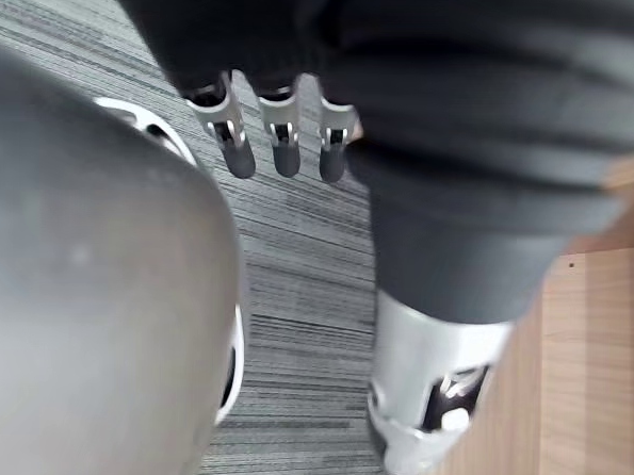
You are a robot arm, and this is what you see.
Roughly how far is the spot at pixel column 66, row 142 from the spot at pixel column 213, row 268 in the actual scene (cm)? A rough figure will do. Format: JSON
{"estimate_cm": 6}

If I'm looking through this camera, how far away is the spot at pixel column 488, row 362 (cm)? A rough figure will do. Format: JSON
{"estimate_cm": 7}

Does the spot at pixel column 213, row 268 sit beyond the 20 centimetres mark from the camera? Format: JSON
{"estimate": false}

